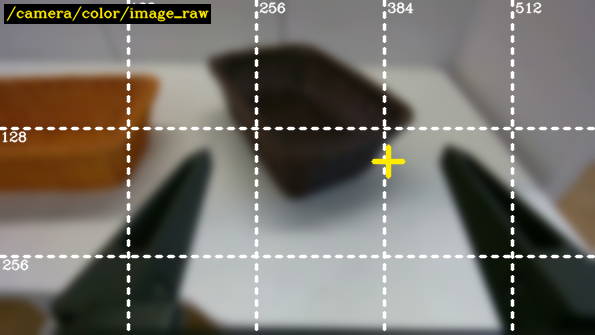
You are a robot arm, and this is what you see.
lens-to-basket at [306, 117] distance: 528 mm
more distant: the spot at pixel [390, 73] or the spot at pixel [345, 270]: the spot at pixel [390, 73]
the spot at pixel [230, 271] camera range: 325 mm
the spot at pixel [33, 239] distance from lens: 357 mm
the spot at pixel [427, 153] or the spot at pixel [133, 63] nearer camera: the spot at pixel [427, 153]
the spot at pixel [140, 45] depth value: 724 mm
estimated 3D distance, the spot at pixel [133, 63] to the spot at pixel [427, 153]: 716 mm
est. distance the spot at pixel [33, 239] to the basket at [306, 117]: 440 mm
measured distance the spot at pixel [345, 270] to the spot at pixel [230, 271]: 126 mm
